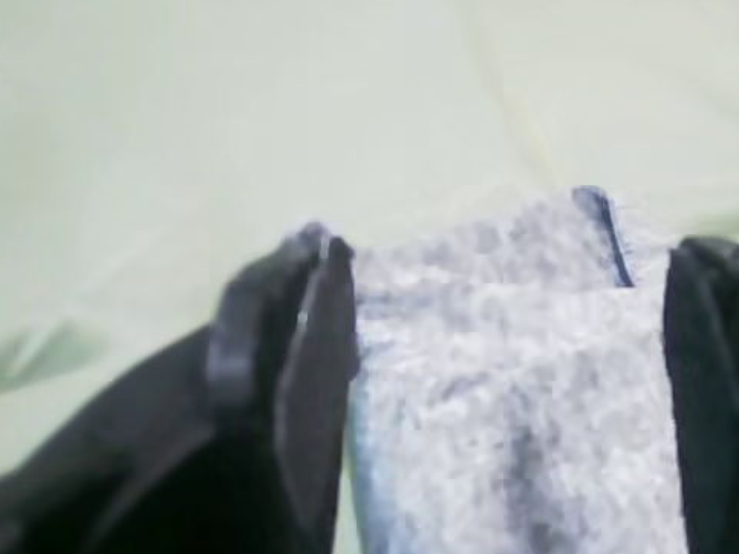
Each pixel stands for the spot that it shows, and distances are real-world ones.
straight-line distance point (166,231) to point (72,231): 2.6 cm.
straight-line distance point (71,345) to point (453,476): 11.2 cm.
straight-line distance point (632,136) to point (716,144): 3.5 cm.
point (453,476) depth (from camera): 22.5 cm.
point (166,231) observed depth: 27.0 cm.
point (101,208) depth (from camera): 27.2 cm.
